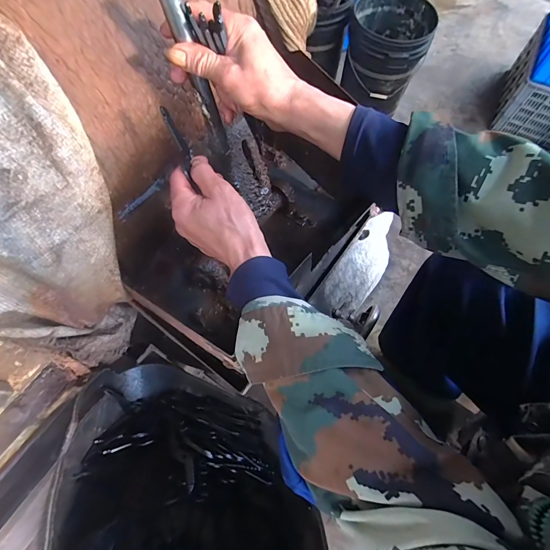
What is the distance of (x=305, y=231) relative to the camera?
61.9 centimetres

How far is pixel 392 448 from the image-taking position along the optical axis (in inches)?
8.67

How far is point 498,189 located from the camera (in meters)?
0.260

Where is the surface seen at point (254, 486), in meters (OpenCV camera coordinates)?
(-0.031, 0.326, 0.481)

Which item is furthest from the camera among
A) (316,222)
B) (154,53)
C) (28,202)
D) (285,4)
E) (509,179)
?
(316,222)

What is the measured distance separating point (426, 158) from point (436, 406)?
0.642 metres

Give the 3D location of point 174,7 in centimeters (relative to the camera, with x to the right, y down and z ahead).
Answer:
(-8.8, -23.6, 28.8)

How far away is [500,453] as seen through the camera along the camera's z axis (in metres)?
0.322

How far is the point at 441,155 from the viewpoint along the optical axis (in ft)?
0.898

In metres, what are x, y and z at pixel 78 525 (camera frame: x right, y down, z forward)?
(-0.275, 0.351, 0.435)

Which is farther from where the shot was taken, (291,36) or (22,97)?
(291,36)

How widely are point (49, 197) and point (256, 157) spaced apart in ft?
0.991

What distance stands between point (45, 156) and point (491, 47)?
8.752ft

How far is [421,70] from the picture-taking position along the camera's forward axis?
185.6 centimetres

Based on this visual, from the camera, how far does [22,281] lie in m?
0.329

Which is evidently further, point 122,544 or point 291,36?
point 291,36

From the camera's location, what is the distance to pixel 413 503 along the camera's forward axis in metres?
0.192

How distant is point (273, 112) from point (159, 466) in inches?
19.70

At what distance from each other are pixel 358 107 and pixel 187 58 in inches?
6.62

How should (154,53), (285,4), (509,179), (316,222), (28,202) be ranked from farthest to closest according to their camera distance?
(316,222) → (285,4) → (154,53) → (28,202) → (509,179)

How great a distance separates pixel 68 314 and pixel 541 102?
6.727ft

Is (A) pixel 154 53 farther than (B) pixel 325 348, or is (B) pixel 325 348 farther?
(A) pixel 154 53

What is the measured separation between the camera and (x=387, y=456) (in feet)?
0.713
